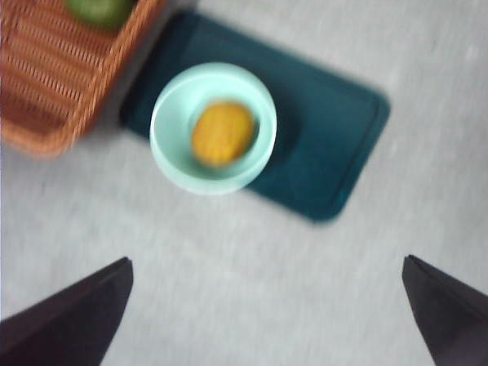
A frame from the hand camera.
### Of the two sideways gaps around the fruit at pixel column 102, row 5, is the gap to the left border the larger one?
No.

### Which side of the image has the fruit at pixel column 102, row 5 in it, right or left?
Left.

